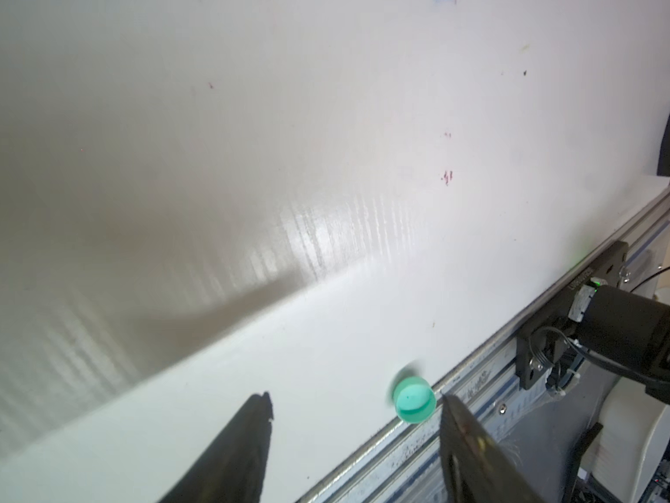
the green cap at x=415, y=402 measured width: 1.1 inches.
